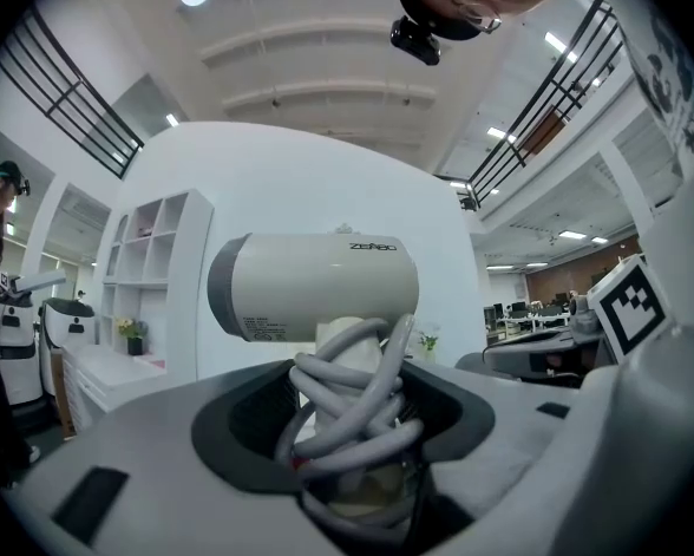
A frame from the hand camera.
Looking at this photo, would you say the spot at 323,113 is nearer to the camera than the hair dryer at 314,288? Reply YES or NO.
NO.
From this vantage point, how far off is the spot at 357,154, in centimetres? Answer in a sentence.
The spot at 357,154 lies at roughly 123.6 centimetres from the camera.
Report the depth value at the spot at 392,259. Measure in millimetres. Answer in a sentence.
Relative to the camera, the spot at 392,259 sits at a depth of 106 millimetres.
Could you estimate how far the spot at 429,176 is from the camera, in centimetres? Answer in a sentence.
Along the camera's viewing axis, the spot at 429,176 is 122.2 centimetres out.
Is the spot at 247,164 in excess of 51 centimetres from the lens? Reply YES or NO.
YES.
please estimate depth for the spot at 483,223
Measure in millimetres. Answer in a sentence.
The range from the camera to the spot at 483,223 is 3037 millimetres.
